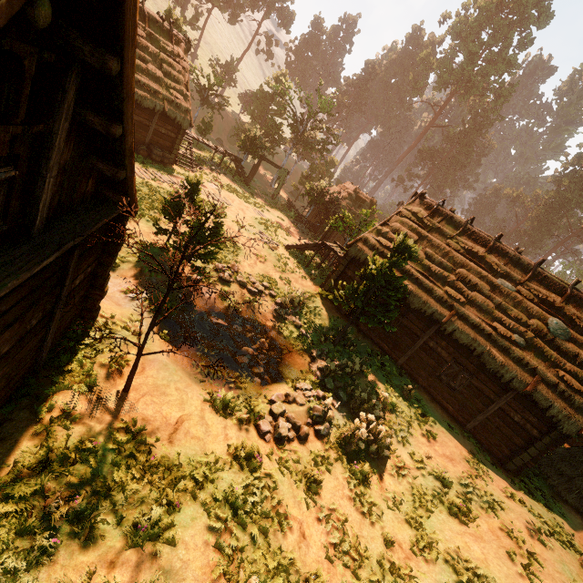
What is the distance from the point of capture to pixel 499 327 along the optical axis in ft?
43.1

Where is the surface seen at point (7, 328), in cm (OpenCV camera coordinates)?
(-417, 54, 429)

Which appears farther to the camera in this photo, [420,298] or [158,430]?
[420,298]

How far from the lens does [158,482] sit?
6.17 metres

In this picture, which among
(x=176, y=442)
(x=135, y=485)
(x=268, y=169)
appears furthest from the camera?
(x=268, y=169)

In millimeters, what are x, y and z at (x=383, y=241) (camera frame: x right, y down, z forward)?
(5065, -2720, 15969)

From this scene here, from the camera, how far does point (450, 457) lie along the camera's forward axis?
1120cm

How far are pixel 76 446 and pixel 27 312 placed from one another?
114 inches

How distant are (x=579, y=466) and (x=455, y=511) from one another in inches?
306

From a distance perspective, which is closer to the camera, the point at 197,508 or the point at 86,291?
the point at 197,508

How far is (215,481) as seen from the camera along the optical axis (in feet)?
21.3

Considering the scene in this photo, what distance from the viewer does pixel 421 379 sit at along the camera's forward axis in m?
14.7

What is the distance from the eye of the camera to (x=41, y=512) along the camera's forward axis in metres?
4.75

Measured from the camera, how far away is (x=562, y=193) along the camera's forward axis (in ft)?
183

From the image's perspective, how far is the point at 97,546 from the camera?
4793mm

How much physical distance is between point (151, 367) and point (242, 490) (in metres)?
4.22

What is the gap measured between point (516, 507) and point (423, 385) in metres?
5.63

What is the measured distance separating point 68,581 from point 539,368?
51.8 ft

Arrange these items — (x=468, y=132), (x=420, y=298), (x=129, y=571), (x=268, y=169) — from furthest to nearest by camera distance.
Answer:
(x=468, y=132) → (x=268, y=169) → (x=420, y=298) → (x=129, y=571)

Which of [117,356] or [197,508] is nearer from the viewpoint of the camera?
[197,508]

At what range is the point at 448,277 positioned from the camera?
14.8m

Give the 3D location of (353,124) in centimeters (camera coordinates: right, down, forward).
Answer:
(1490, -3993, 6962)

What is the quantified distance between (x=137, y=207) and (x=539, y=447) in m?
17.1
